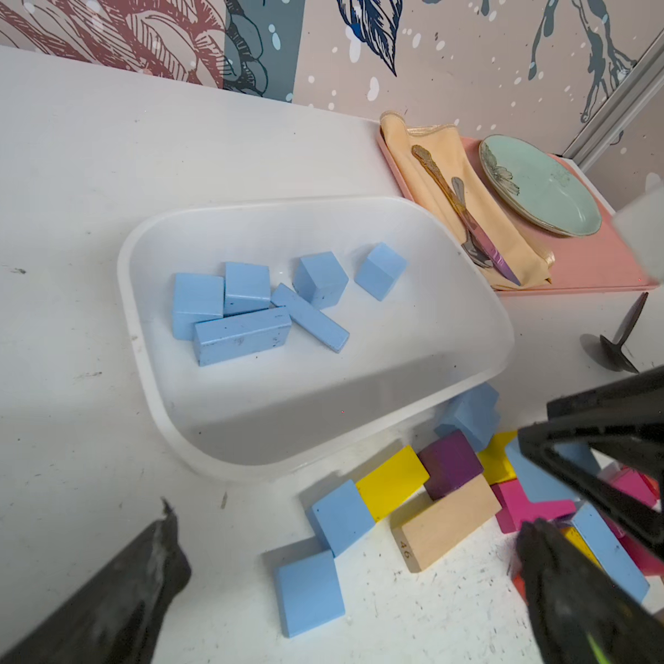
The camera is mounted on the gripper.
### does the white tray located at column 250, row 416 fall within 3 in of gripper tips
Nope

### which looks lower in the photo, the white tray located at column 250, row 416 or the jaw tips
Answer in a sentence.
The jaw tips are lower in the photo.

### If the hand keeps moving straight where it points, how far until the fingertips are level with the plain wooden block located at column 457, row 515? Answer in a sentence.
Depth-wise, along the approach, the plain wooden block located at column 457, row 515 lies in front of the fingers by 9.8 cm.

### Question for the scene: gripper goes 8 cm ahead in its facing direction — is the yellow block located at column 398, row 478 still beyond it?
Yep

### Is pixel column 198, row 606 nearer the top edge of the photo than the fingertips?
Nope.

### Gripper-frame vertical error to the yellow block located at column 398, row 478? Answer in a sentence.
For the arm to point straight at the yellow block located at column 398, row 478, its up/down shift in the gripper frame is 10.3 cm down.

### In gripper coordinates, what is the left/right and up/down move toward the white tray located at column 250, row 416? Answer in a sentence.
Aligning the claw with the white tray located at column 250, row 416 in the gripper's frame takes 6.1 cm left and 7.0 cm down.

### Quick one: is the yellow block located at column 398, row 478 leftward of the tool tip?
Nope

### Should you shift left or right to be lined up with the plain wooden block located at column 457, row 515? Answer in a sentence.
To bring the tool in line with the plain wooden block located at column 457, row 515, nudge it right.

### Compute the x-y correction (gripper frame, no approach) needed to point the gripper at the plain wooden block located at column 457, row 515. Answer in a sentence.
The sideways and vertical offset from the gripper's axis to the plain wooden block located at column 457, row 515 is 7.1 cm right and 12.1 cm down.

